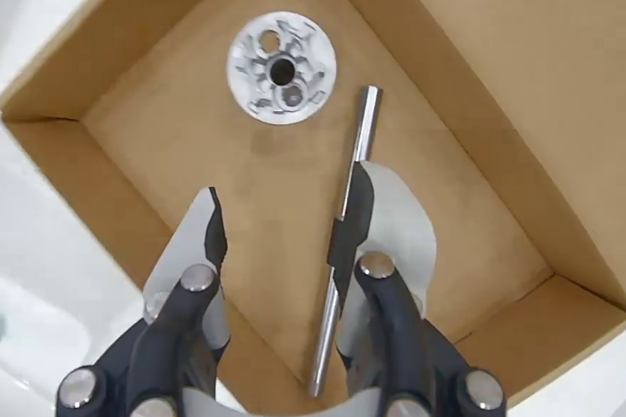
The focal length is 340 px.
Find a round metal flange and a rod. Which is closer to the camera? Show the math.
Round metal flange: at (280, 65), depth ≈ 17.9 cm
Rod: at (368, 103), depth ≈ 21.8 cm
Compare the depths: 17.9 < 21.8
Answer: round metal flange
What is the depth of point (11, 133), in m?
0.19
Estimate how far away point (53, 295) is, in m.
0.28
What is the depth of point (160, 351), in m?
0.07
